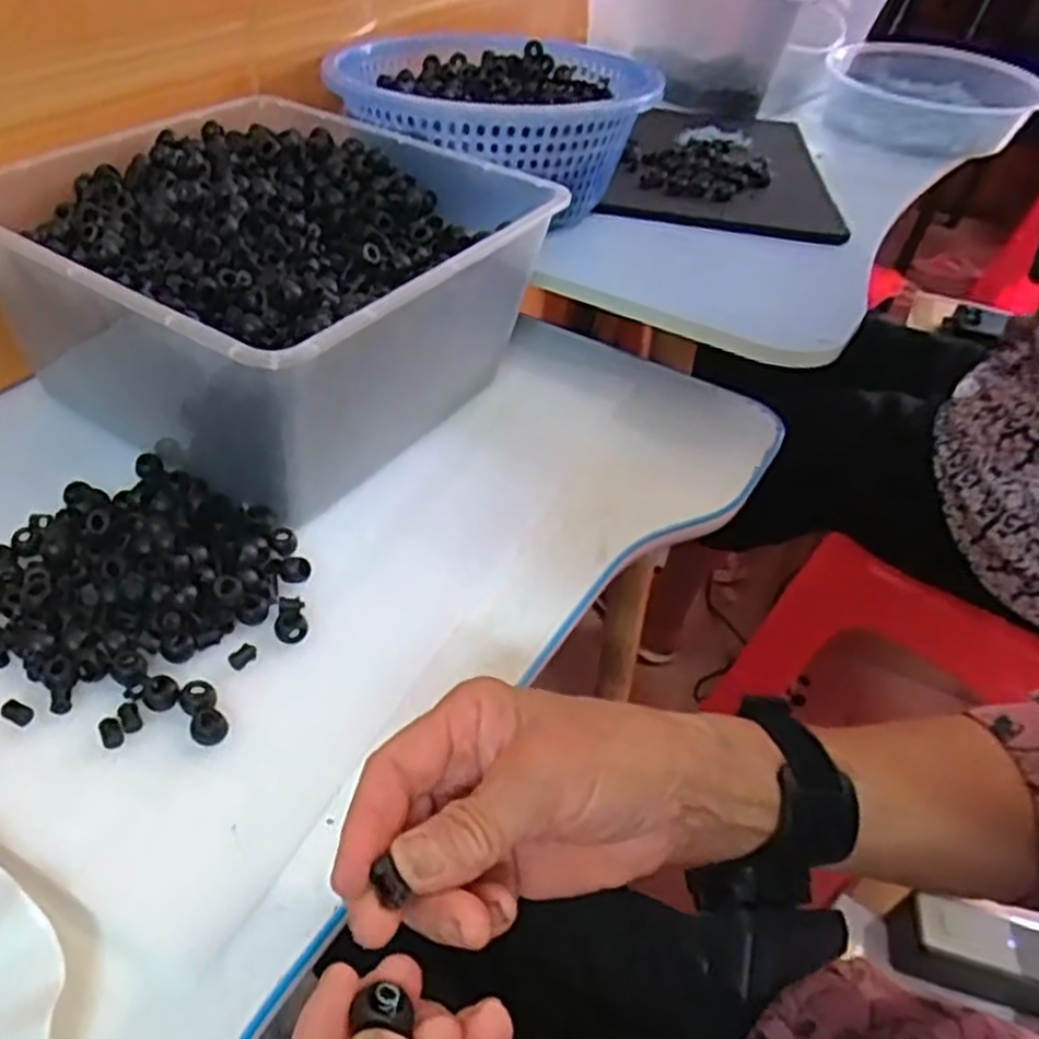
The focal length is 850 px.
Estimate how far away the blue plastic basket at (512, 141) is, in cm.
73.4
